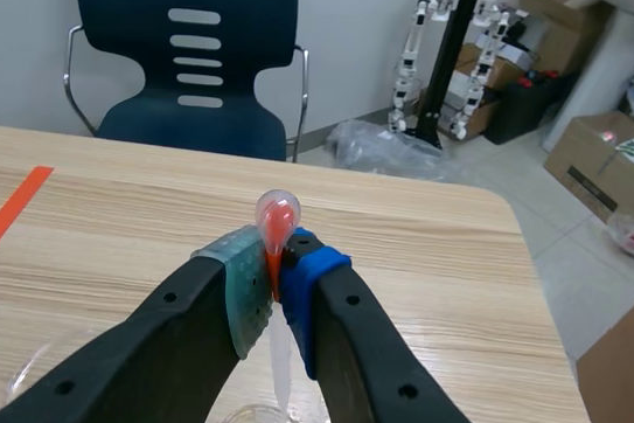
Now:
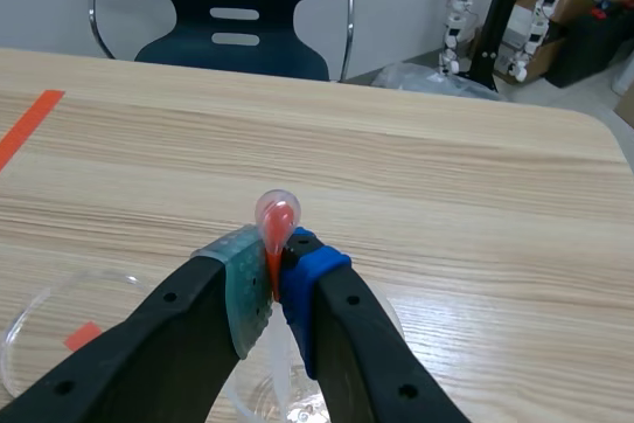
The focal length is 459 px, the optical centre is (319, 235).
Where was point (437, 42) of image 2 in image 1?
[386, 102]
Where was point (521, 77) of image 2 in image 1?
[461, 136]
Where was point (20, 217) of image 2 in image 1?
[18, 283]
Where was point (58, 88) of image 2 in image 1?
[48, 164]
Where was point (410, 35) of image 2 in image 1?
[361, 95]
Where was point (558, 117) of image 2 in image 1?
[470, 194]
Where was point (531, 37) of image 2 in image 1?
[469, 101]
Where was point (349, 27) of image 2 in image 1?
[304, 96]
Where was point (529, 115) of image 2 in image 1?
[447, 192]
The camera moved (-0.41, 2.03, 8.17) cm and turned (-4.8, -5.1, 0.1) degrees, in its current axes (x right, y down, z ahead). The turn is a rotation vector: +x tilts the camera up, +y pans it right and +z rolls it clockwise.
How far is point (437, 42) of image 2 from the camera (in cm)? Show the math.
Match in image 1: (386, 102)
Lens distortion: small
Corrected for the turn = (386, 102) rotated by (4.8, 5.1, -0.1) degrees = (431, 56)
Shift in y = 56 − 42 = 14 px
Pixels from centre = 56 − 235 = -179 px
Depth = (focal length × move down − pixels from centre × move ahead) / shift = (459 × 2.03 − (-179) × 8.17) / 14 = (931.77 − (-1462.43)) / 14 = 2394.2 / 14 = 171.0 cm
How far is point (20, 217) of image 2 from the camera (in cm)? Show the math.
Match in image 1: (18, 283)
Lens distortion: small
Corrected for the turn = (18, 283) rotated by (4.8, 5.1, -0.1) degrees = (75, 243)
Shift in x = 75 − 20 = 55 px
Pixels from centre = 75 − 319 = -244 px
Depth = (focal length × move right − pixels from centre × move ahead) / shift = (459 × (-0.41) − (-244) × 8.17) / 55 = (-188.19 − (-1993.48)) / 55 = 1805.29 / 55 = 32.8 cm
